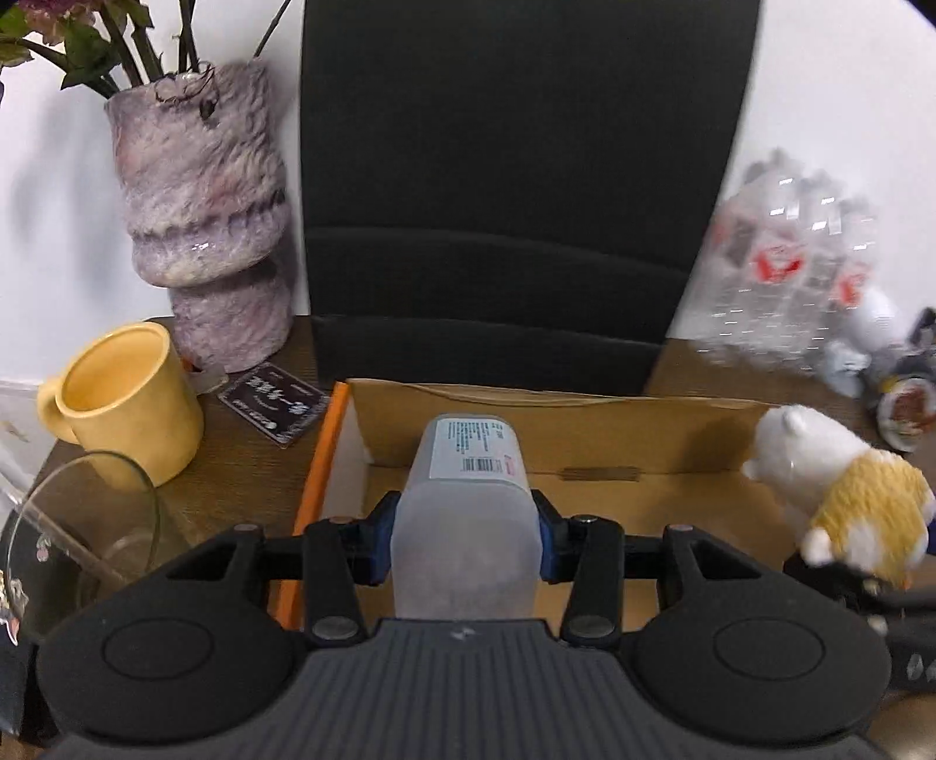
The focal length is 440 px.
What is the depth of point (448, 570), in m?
0.109
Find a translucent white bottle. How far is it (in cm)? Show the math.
Pixel: (466, 550)
Endpoints: (395, 517), (537, 517)
Size in pixels = 537 - 395 = 142 px
Real size ≈ 3.8 cm
Depth = focal length × real size / size in pixels = 440 × 3.8 / 142 = 11.8 cm
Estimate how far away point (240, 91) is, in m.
0.194
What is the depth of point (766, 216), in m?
0.294
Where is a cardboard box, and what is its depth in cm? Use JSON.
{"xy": [648, 465], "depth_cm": 27.1}
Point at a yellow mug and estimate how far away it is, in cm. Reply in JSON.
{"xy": [105, 410], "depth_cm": 18.3}
